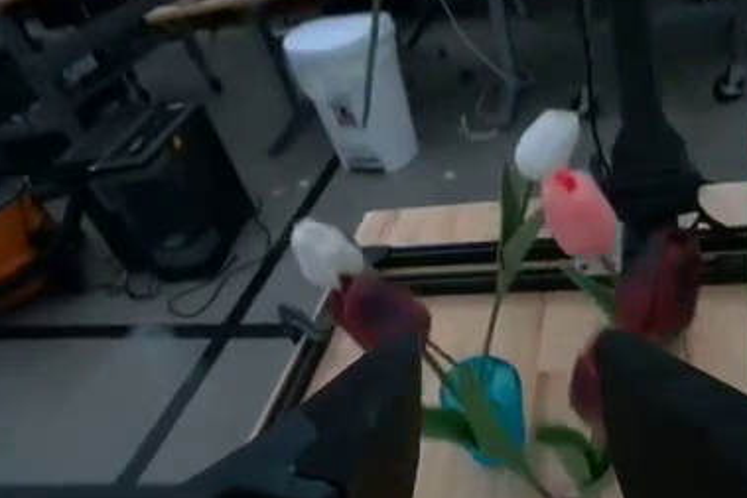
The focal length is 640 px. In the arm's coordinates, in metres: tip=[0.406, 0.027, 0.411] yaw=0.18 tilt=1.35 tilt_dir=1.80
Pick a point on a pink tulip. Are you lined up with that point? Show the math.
Pink tulip: at (582, 223)
Going straight down, the gripper lands: below the image
Offset right in the image ~ 0.029 m
Offset up in the image ~ 0.179 m
Image right, in the arm's axes = (cos(yaw), sin(yaw)) = (cos(0.18), sin(0.18)) = (0.984, 0.179)
Image up, in the arm's axes = (-sin(yaw), cos(yaw)) = (-0.179, 0.984)
Move = offset right * image right + offset up * image up = 0.029 * (0.984, 0.179) + 0.179 * (-0.179, 0.984) = (-0.004, 0.181) m
Target = tip + move = (0.406, 0.027) + (-0.004, 0.181) = (0.402, 0.208) m
Distance to move = sqrt((-0.004)**2 + 0.181**2) = 0.181 m
Lined up (within 0.02 m)? 0.181 >= 0.02, so no
